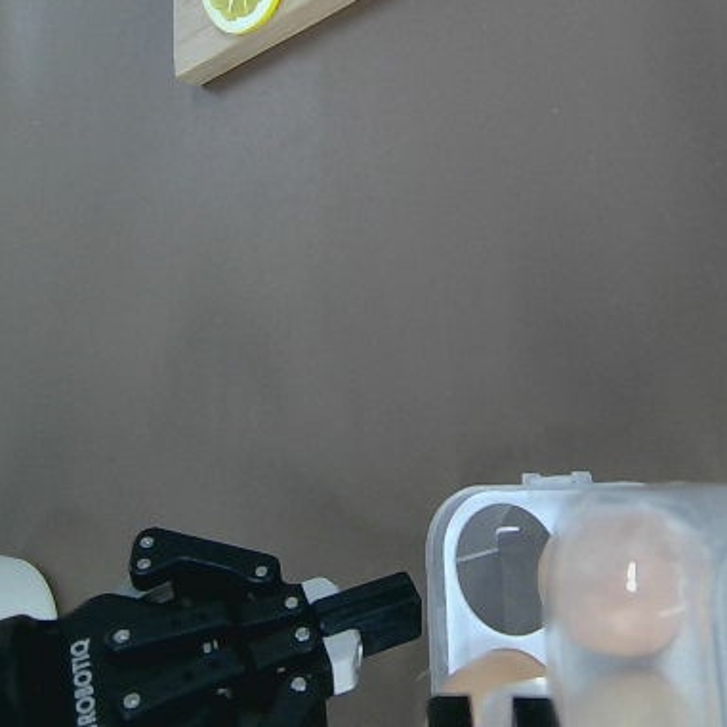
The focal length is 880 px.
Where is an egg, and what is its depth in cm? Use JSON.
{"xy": [615, 575], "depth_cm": 24.6}
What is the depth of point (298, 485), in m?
0.41
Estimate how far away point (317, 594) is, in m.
0.33
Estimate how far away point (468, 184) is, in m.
0.37
